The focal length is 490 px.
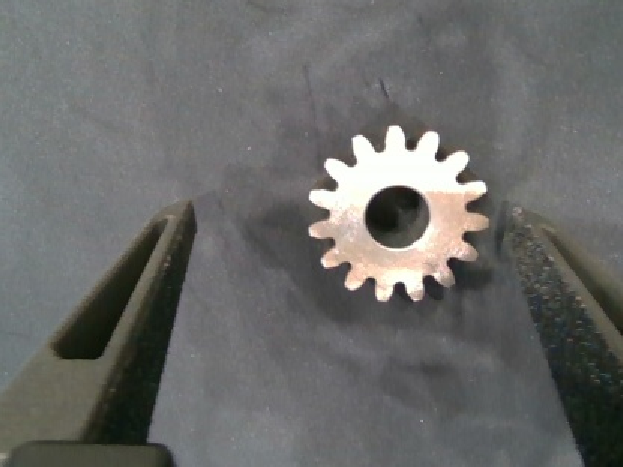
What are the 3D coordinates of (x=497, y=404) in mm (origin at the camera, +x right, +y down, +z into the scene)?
(58, 53, 150)

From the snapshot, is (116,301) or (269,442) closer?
(116,301)

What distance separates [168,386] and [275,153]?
8.3 centimetres

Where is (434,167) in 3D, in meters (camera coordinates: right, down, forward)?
(0.028, -0.015, 0.111)

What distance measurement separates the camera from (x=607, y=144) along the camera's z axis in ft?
0.423

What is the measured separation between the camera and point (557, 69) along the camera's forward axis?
125 mm

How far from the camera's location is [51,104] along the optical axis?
0.138 m

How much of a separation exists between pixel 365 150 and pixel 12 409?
0.271 ft

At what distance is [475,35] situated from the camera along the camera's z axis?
0.410 feet

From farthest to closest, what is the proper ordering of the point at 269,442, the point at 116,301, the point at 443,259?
1. the point at 269,442
2. the point at 443,259
3. the point at 116,301

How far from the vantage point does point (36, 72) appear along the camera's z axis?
0.136m

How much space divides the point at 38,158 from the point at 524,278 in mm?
137

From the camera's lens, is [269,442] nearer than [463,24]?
No

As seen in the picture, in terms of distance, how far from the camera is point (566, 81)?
126mm

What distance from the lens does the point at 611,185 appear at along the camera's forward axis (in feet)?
0.431

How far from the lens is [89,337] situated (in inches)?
3.30

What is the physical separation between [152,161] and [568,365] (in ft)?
0.379

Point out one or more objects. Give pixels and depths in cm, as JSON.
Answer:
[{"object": "loose gear", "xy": [398, 213], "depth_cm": 13.0}]
